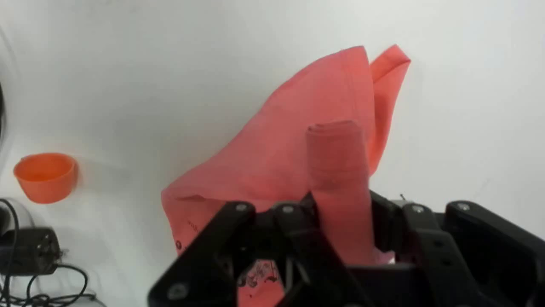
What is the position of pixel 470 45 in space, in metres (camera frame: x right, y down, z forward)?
(0.212, -0.116, 0.336)

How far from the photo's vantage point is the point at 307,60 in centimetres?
34.6

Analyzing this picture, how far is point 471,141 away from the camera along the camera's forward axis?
37.6cm

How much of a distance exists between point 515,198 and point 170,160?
1.460 feet

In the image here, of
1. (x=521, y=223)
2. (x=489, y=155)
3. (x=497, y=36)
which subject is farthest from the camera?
(x=521, y=223)

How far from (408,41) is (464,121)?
11.8cm

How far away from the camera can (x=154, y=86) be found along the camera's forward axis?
0.363 meters

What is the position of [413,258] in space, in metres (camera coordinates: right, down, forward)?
(0.042, 0.031, 0.094)

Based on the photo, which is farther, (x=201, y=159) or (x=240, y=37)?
(x=201, y=159)

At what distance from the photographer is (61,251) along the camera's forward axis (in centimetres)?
45.5

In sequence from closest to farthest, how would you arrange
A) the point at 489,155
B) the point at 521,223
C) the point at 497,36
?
the point at 497,36, the point at 489,155, the point at 521,223

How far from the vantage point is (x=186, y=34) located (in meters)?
0.341

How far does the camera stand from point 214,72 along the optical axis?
0.355 metres

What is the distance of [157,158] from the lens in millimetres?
398

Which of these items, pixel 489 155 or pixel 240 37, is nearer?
pixel 240 37

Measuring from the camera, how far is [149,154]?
1.300 ft

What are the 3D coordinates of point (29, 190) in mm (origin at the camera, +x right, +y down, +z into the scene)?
(-281, 42, 361)

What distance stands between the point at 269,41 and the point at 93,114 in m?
0.229

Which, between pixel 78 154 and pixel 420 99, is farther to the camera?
pixel 78 154

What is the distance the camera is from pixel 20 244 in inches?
15.81

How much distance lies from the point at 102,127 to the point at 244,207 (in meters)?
0.332

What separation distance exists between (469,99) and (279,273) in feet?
1.118

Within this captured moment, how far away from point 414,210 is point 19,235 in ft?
1.616
